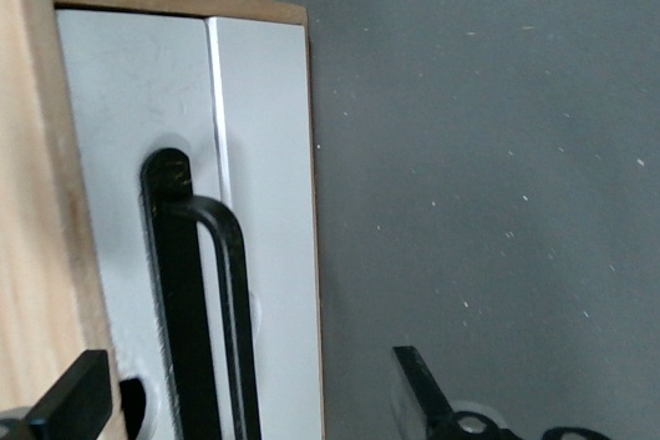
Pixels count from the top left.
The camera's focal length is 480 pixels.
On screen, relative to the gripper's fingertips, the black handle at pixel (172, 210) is higher.
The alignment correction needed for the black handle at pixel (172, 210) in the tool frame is 3.6 cm to the left and 5.4 cm up.
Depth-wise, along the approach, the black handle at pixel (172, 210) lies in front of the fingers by 4.1 cm.
